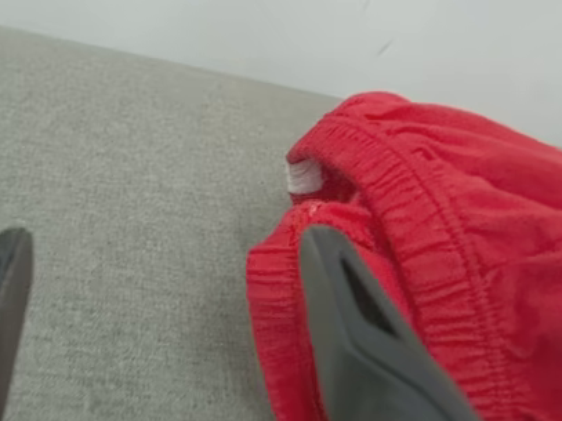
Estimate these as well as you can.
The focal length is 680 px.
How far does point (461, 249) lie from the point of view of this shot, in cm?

Roughly 18.3 cm.

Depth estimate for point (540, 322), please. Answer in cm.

Point (540, 322) sits about 17.5 cm away.

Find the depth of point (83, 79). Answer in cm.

That's 34.4 cm.

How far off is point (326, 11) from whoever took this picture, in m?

Depth: 0.607 m.

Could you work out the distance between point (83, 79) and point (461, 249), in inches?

Straight line: 9.2 in.

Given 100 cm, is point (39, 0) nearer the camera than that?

yep

